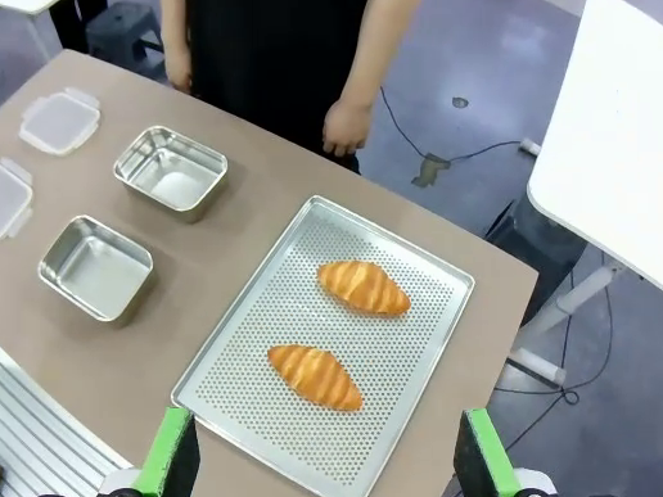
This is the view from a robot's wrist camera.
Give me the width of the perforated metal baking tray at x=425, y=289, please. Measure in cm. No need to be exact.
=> 31 cm or so.
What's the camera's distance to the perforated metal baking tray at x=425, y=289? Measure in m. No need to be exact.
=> About 0.72 m from the camera.
